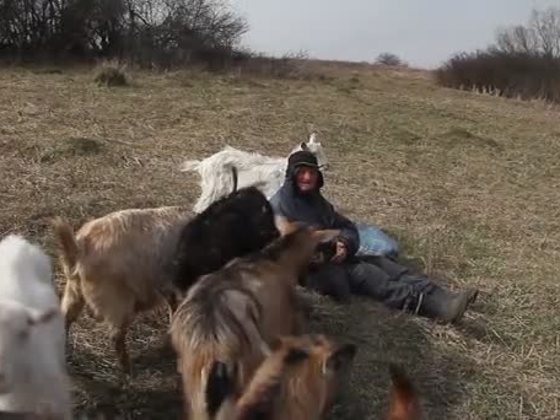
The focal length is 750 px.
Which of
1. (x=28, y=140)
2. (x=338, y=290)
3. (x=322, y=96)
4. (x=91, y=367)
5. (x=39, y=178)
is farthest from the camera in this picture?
(x=322, y=96)

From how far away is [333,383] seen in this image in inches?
104

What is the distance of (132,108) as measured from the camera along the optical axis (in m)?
11.5

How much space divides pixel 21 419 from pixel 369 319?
111 inches

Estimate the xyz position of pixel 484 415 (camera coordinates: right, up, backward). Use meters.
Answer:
(1.15, -1.16, -4.19)

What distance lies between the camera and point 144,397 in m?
3.94

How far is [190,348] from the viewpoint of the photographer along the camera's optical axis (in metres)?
3.20

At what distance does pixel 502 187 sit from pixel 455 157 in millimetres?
1530

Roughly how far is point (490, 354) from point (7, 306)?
310cm

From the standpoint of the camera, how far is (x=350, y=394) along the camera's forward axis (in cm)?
417

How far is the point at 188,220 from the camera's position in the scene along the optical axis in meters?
4.51

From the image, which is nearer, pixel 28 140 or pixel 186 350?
pixel 186 350

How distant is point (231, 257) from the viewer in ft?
14.1

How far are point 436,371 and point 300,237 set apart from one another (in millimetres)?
1263

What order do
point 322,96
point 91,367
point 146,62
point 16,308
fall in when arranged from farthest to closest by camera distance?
point 146,62 > point 322,96 > point 91,367 > point 16,308

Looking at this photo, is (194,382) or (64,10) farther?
(64,10)

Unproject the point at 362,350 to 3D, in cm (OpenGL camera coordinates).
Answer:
(52, -88, -466)

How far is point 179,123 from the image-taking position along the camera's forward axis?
35.7 ft

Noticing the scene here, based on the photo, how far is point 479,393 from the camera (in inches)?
173

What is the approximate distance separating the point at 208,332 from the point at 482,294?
3140mm

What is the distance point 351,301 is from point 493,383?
1.13 m

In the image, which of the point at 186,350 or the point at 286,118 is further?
the point at 286,118

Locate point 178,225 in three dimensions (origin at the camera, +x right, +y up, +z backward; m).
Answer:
(-0.59, -0.09, -4.42)
